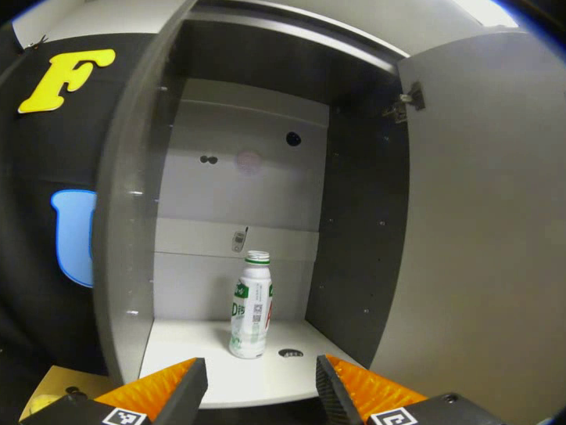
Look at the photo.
distance the spot at <211, 354> and the bottle at pixel <252, 306> approximately 12.6 centimetres
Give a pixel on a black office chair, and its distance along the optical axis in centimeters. not in frame
Check whether the distance from the camera to the spot at <213, 262> is below 80 centimetres. Return a boolean. true
Looking at this photo, what's the depth of the spot at <266, 66>? approximately 41.8 centimetres
Find a small dark disc. Give the pixel, then the depth in centimeters. <290, 352>, 38.3 centimetres
Locate the cabinet floor and estimate the distance from the camera (centimeters). <202, 352>, 34.2 centimetres
